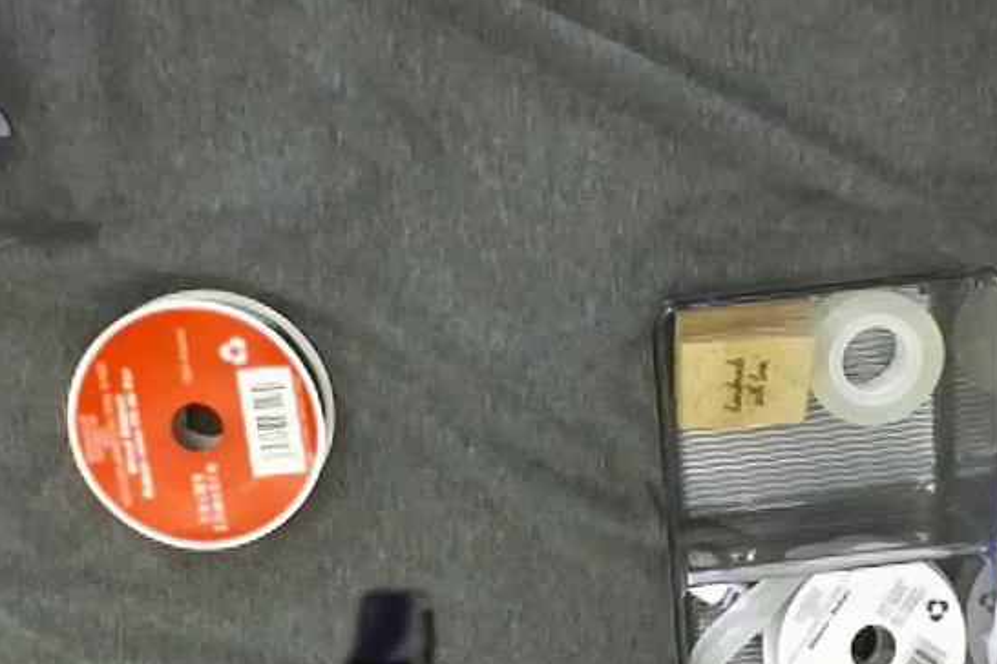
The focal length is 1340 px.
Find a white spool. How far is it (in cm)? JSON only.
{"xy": [871, 402], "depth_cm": 53.7}
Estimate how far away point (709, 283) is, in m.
0.53
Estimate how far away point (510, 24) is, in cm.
48.8
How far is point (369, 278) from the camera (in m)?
0.52
